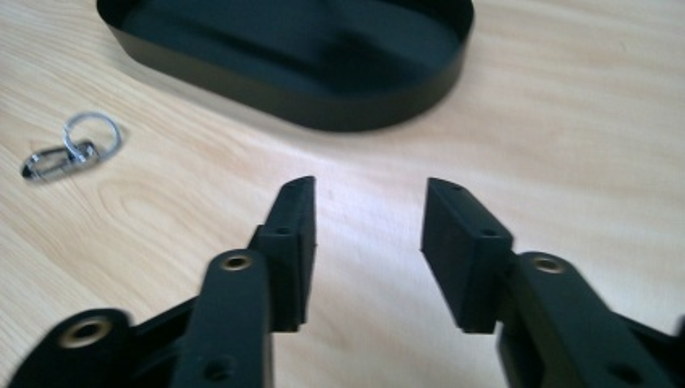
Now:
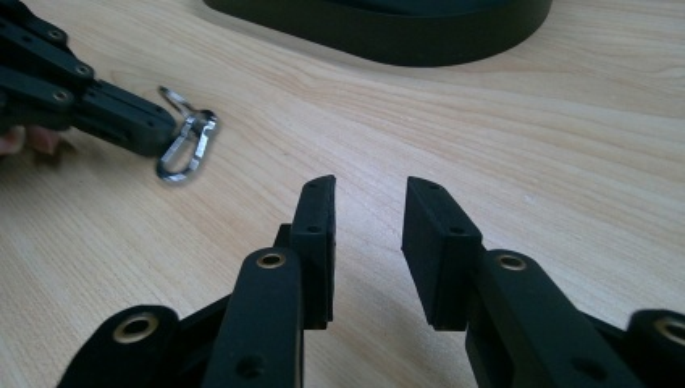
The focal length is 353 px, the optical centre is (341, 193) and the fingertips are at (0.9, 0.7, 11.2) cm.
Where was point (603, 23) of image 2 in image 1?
[507, 87]
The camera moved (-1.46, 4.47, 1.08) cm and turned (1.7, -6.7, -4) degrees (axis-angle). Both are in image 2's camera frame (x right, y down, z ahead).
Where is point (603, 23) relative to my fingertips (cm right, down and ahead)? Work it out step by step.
Match in image 1: (507, 87)
Lens distortion: small
With the camera's turn undone = (507, 87) rotated by (-1.7, 6.7, 4) degrees = (566, 106)
Parallax in y = 106 − 23 = 83 px
Pixels from centre = 106 − 193 = -87 px
Depth = (focal length × move down − pixels from centre × move ahead) ÷ parallax = (353 × 4.47 − (-87) × 1.08) ÷ 83 = (1577.91 − (-93.96)) ÷ 83 = 1671.87 ÷ 83 = 20.1 cm
Right of the camera ≈ 15.1 cm
Down from the camera ≈ -9.8 cm
From the fingertips = (right, down, depth) − fingertips = (15.1, -9.8, 20.1) − (0.9, 0.7, 11.2) = (14.2, -10.5, 8.9) cm
Between the fingers? no
